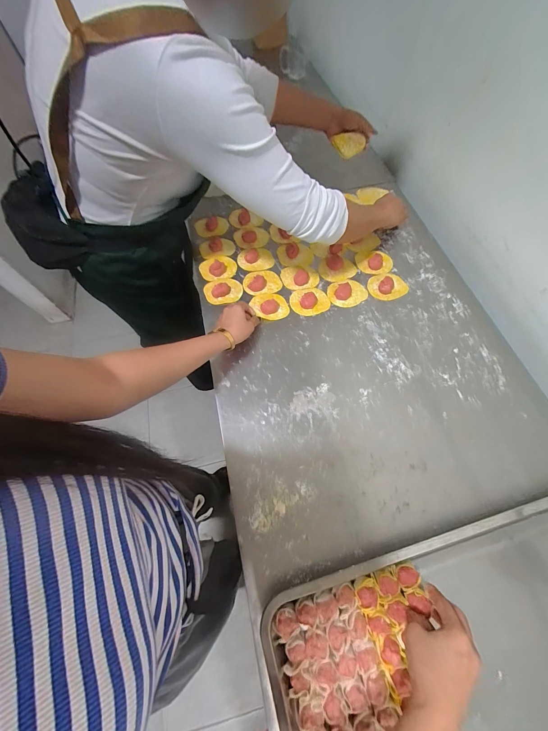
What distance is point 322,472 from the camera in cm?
48.7

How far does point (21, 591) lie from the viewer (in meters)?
0.146

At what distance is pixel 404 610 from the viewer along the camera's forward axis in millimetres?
376

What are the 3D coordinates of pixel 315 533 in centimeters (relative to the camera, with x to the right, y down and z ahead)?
(6.7, 26.8, 45.2)

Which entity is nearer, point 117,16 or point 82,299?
point 117,16

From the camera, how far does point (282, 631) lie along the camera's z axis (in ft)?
1.214

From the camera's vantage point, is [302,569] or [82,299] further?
[82,299]

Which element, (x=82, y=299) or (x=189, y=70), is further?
(x=82, y=299)

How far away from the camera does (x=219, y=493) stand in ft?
3.858

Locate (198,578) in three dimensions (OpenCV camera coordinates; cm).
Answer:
(-9.1, 25.9, 34.4)

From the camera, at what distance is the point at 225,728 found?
2.958ft

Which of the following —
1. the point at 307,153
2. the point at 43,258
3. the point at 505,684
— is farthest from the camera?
the point at 307,153

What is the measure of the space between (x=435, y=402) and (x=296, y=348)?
0.285m

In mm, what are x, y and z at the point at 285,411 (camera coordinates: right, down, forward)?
(22, 87, 534)

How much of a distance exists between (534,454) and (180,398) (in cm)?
126.1

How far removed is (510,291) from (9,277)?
1.896 m

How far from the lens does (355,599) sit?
0.385 metres

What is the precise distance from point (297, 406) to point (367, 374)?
15.4 centimetres

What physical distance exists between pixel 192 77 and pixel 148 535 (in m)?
0.526

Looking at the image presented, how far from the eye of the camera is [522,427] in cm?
51.8

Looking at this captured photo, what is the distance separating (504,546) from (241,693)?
3.503 feet

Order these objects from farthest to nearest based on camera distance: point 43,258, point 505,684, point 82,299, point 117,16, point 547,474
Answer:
1. point 82,299
2. point 43,258
3. point 547,474
4. point 505,684
5. point 117,16

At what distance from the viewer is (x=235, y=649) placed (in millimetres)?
997
